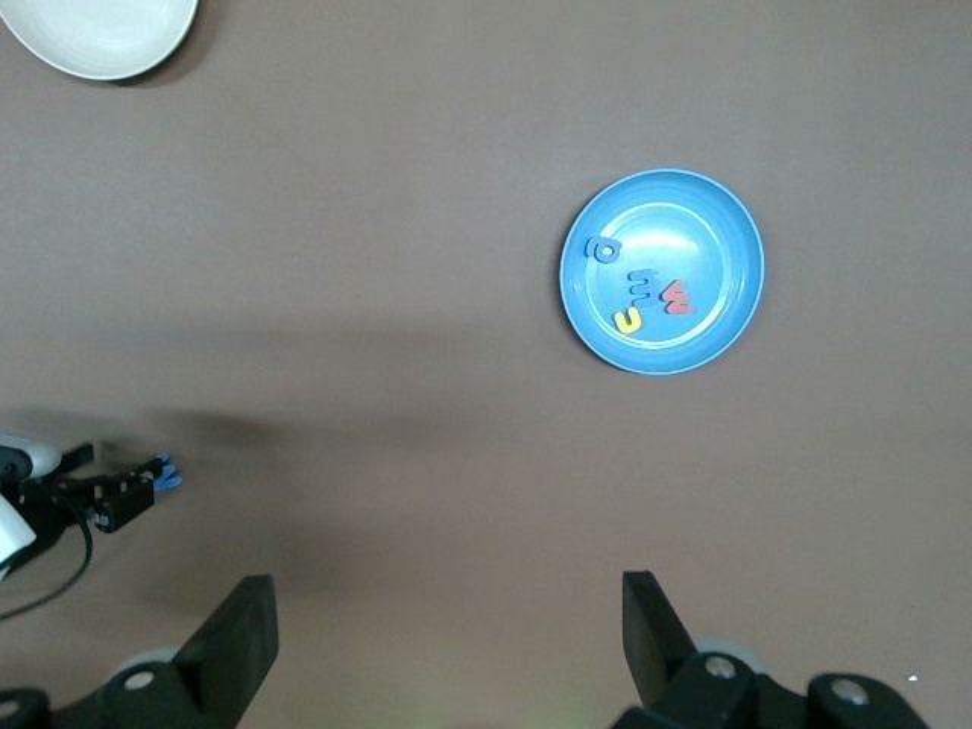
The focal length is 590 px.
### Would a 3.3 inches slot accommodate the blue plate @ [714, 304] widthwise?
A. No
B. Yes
A

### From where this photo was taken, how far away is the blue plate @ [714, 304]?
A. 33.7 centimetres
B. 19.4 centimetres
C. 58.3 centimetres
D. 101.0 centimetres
C

